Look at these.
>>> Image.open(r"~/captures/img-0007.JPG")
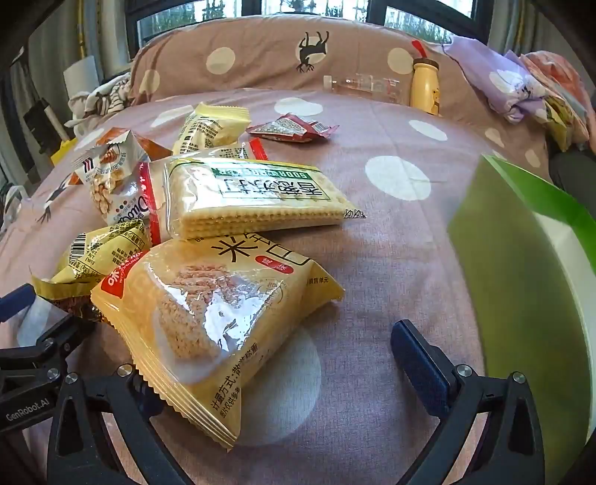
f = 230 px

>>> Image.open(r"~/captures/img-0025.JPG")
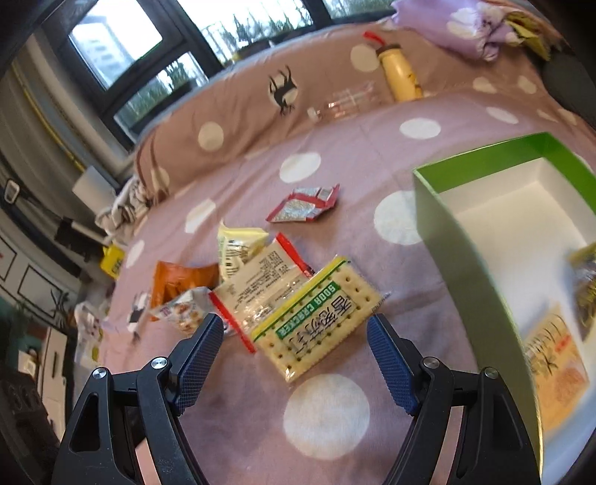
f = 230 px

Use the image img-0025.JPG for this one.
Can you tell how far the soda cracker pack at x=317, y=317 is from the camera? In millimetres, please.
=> The camera is 171 mm from the soda cracker pack at x=317, y=317.
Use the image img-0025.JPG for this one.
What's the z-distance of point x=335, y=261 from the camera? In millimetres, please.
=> 187 mm.
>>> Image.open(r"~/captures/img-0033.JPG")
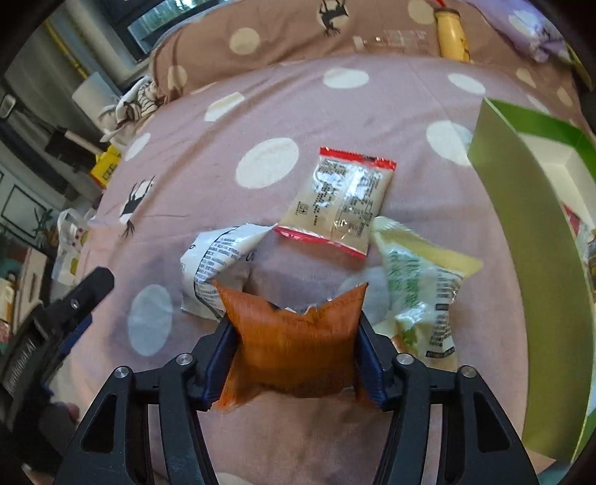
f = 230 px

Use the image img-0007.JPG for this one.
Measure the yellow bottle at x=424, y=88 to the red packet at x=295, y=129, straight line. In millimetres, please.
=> They're about 378 mm apart.
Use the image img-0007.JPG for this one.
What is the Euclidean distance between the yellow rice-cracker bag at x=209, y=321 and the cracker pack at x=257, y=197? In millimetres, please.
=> Looks like 64 mm.
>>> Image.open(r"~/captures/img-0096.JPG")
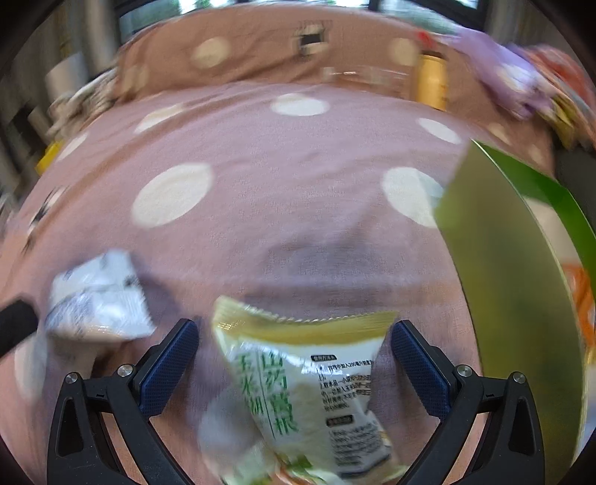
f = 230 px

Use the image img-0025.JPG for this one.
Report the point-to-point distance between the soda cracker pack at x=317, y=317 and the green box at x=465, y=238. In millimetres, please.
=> It's about 119 mm.
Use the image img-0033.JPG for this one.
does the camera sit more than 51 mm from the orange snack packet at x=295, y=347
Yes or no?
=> yes
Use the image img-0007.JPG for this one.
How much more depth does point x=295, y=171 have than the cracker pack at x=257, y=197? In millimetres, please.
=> 27 mm more distance.
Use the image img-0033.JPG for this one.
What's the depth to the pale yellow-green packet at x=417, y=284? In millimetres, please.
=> The depth is 103 mm.
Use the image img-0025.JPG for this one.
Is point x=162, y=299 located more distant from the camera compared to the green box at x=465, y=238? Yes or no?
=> yes
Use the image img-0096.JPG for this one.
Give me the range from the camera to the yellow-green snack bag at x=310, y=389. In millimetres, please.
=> Maybe 63 mm.
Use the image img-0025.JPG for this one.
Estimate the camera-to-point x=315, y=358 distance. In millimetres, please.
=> Depth: 160 mm.
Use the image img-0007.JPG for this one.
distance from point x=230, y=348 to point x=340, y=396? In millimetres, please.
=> Just about 56 mm.
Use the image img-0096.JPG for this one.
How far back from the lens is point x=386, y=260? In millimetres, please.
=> It's roughly 130 mm from the lens.
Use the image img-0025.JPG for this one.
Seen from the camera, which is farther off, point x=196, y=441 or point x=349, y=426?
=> My answer is point x=196, y=441.
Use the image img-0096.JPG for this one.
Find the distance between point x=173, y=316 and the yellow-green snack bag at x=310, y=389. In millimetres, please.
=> ~83 mm
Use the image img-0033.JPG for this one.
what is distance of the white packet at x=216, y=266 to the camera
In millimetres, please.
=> About 135 mm from the camera.
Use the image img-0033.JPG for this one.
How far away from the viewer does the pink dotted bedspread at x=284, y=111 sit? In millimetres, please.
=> Roughly 249 mm.
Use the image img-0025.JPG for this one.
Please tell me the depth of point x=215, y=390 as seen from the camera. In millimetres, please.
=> Maybe 186 mm.
